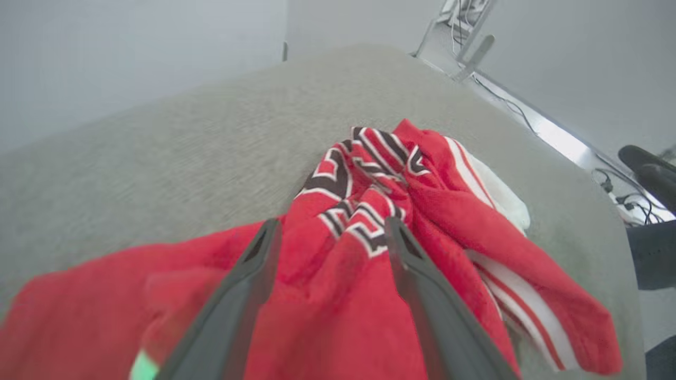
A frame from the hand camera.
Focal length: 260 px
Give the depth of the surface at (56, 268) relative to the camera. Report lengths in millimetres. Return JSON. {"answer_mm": 132}
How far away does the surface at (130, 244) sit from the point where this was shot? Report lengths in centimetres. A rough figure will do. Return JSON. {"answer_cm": 15}
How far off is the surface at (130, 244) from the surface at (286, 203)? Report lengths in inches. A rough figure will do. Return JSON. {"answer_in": 4}
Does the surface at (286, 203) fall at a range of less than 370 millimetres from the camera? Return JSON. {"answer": true}
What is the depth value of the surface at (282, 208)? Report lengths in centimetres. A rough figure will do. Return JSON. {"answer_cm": 19}
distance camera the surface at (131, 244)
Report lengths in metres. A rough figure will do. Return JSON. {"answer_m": 0.15}
